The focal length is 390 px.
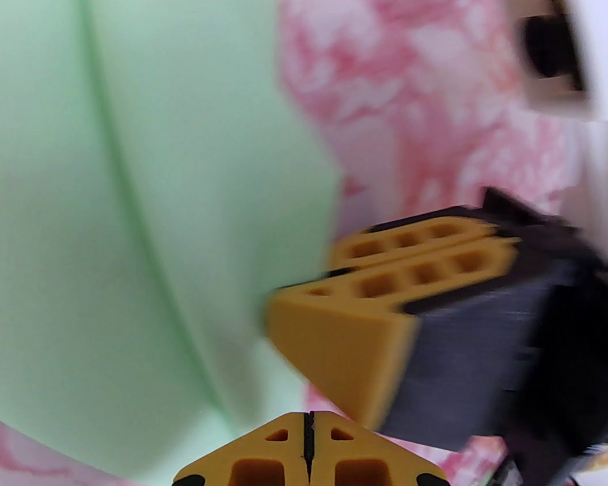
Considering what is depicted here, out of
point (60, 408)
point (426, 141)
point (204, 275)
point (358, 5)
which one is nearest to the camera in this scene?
point (60, 408)

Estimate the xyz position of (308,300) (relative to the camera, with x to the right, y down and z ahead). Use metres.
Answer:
(0.001, 0.014, 0.093)

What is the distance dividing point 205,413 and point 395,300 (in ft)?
0.199

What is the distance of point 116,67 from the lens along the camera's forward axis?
0.238ft

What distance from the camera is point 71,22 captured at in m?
0.062

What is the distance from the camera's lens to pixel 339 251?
4.44 inches

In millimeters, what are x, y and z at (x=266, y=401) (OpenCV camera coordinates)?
(-12, 49, 113)

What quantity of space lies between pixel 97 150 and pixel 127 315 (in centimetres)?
3.8

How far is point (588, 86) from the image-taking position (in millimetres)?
67

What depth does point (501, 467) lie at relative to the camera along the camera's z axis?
40.2 cm

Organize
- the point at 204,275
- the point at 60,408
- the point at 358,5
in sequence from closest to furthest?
the point at 60,408 → the point at 204,275 → the point at 358,5

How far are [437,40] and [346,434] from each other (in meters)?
0.179

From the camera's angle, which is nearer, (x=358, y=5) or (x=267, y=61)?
(x=267, y=61)

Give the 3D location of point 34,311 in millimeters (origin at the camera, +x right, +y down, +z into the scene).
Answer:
(-57, 15, 66)

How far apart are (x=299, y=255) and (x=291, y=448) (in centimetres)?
5.8

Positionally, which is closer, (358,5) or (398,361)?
(398,361)

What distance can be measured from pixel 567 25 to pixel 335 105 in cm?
7.8

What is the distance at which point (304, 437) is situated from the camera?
7.7 centimetres

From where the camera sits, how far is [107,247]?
0.077 meters

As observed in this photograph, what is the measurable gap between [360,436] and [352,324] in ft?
0.084

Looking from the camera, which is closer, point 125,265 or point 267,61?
point 125,265

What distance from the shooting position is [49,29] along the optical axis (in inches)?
2.32

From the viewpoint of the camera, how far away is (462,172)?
0.630ft
